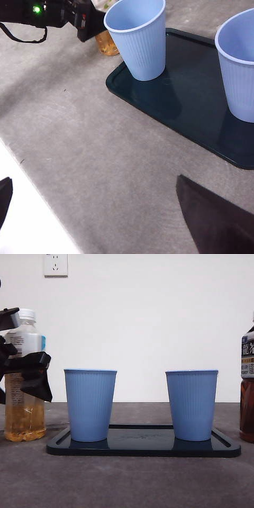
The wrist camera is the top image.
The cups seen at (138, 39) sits 24.4 centimetres from the gripper's fingertips.
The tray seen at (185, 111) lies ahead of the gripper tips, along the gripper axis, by 21.1 centimetres.
